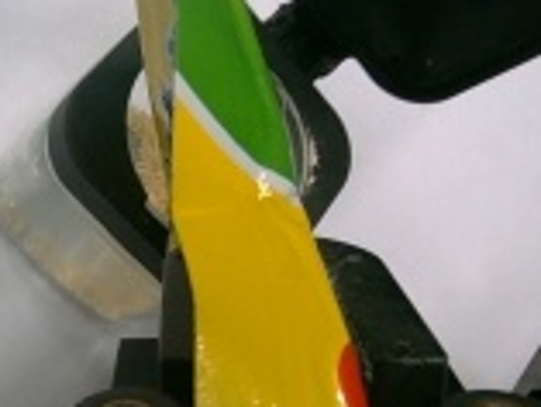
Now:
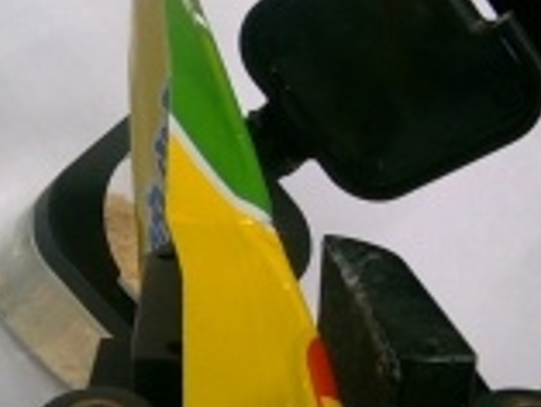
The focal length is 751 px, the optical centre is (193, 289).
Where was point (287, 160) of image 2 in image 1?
[324, 59]
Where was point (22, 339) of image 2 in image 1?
[40, 264]
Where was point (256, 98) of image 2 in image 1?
out of view
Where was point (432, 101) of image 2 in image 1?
out of view
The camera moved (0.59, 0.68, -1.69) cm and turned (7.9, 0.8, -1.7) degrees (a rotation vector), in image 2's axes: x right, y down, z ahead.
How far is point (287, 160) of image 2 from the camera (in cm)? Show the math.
Match in image 1: (324, 59)
Lens distortion: small
With the camera's turn undone = (324, 59) rotated by (-7.9, -0.8, 1.7) degrees = (314, 172)
Disparity in x = 314 - 287 = 27 px
Pixels from centre = 314 - 193 = 121 px
Depth = (focal length * move right - pixels from centre * move ahead) / disparity = (751 * 0.59 - 121 * (-1.69)) / 27 = (443.09 - (-204.49)) / 27 = 647.58 / 27 = 24.0 cm
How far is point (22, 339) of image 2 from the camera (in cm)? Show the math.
Match in image 1: (40, 264)
Lens distortion: small
With the camera's turn undone = (40, 264) rotated by (-7.9, -0.8, 1.7) degrees = (28, 363)
Disparity in y = 363 - 339 = 24 px
Pixels from centre = 363 - 289 = 74 px
Depth = (focal length * move down - pixels from centre * move ahead) / disparity = (751 * 0.68 - 74 * (-1.69)) / 24 = (510.68 - (-125.06)) / 24 = 635.74 / 24 = 26.5 cm
